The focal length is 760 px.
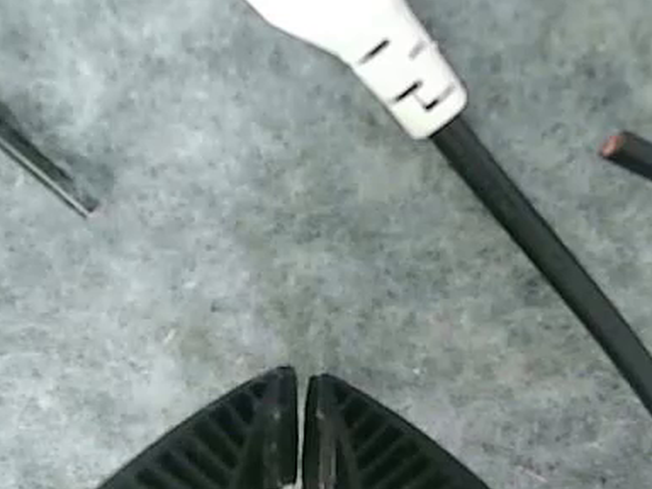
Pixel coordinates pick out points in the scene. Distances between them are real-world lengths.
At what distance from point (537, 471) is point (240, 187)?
69mm

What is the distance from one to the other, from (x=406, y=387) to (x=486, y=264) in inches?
0.97

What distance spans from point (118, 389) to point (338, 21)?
0.227 ft

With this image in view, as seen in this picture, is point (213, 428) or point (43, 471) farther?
point (43, 471)

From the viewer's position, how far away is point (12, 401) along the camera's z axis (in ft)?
0.420

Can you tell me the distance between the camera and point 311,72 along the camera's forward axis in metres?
0.109

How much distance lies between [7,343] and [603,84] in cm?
9.9

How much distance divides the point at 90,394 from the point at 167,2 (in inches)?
2.49

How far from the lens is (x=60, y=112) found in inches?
4.40

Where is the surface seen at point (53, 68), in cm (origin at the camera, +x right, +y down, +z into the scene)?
(-3.8, -2.4, 11.0)

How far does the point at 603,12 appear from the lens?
103mm

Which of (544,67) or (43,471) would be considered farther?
(43,471)

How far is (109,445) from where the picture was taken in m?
0.130

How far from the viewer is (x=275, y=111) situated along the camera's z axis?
11.1 centimetres

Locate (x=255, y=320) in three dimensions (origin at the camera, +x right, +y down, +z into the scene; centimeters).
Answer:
(-1.1, 1.2, 12.1)

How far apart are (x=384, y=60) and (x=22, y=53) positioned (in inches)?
1.98

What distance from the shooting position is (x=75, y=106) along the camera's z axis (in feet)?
0.365

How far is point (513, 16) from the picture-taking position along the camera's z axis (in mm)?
104

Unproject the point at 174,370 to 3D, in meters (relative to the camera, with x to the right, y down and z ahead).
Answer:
(-0.025, 0.021, 0.125)

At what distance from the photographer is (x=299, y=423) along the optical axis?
125 mm
